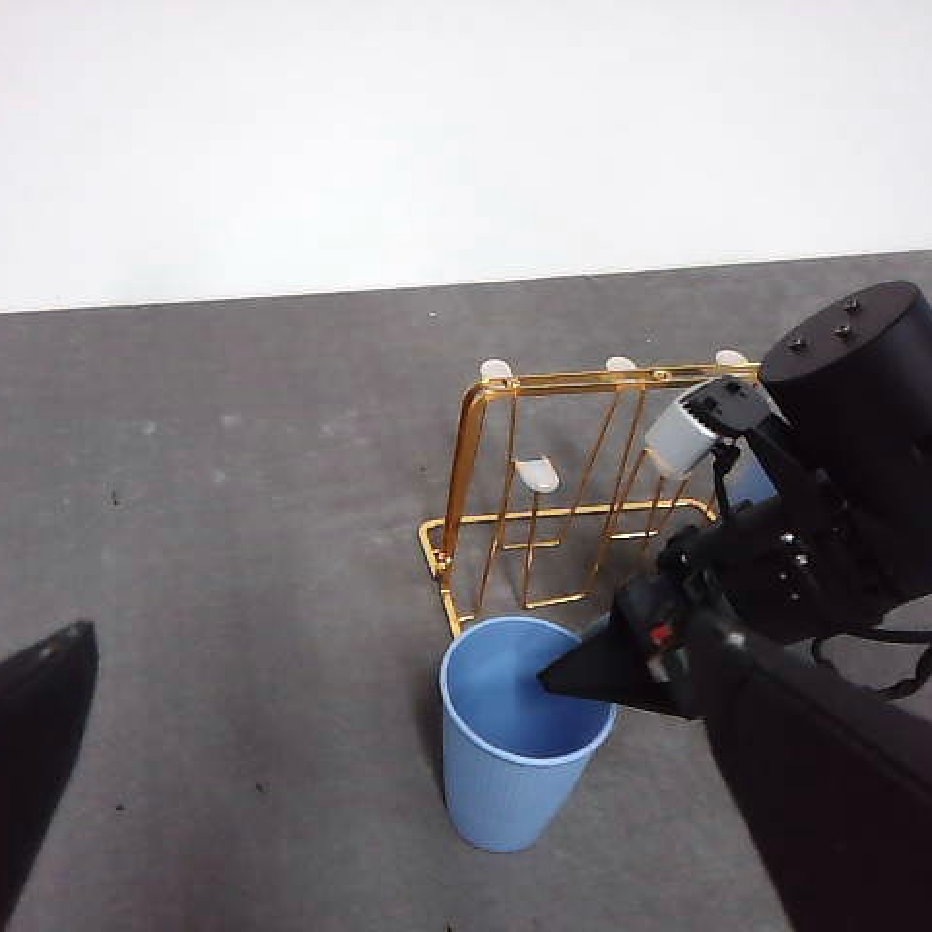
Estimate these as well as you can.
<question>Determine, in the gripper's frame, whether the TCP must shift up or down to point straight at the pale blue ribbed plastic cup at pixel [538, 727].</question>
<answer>down</answer>
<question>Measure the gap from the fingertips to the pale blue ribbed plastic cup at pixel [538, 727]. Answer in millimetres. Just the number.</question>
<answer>360</answer>
